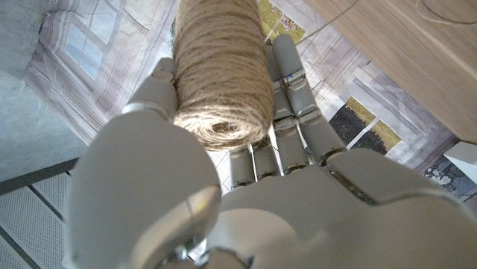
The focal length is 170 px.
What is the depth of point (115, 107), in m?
0.63
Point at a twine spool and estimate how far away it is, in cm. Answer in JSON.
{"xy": [224, 83], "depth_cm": 8.6}
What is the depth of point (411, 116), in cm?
41.8
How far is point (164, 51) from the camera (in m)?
0.54
